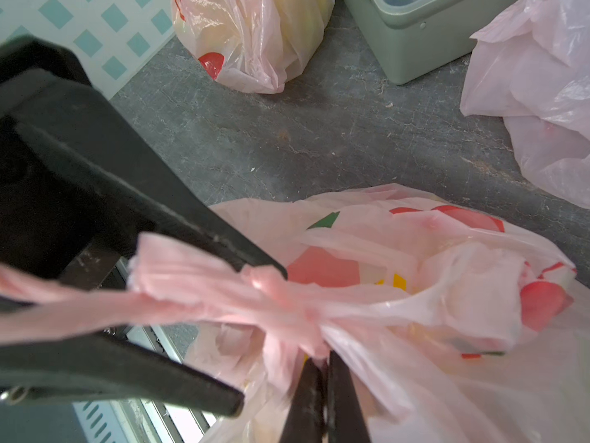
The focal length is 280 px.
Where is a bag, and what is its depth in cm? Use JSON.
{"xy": [251, 29], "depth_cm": 29.4}
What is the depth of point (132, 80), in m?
0.480
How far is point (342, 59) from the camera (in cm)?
38.8
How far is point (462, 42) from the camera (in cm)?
31.8
